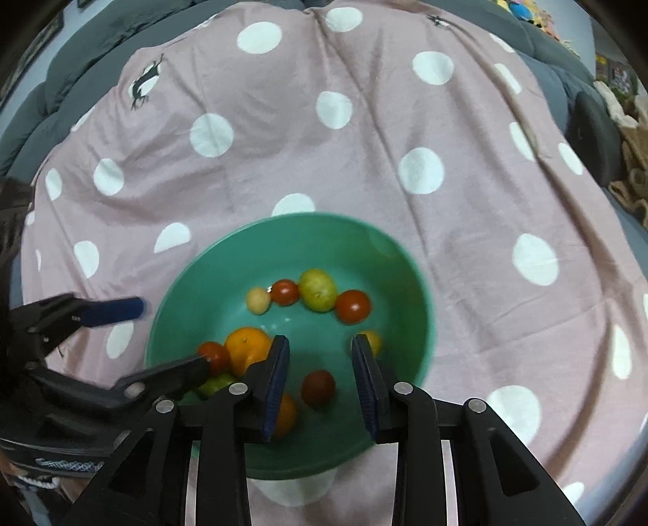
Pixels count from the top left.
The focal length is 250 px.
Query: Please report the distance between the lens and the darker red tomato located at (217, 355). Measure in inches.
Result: Depth: 6.6 in.
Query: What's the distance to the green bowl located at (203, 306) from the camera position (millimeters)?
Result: About 219 mm.
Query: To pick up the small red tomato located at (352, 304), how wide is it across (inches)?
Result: Just about 1.3 in.
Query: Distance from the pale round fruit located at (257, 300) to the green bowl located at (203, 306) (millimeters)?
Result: Close to 55 mm.
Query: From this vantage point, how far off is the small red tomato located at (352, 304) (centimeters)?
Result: It's 21.4 cm away.
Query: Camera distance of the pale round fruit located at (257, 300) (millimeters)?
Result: About 240 mm from the camera.
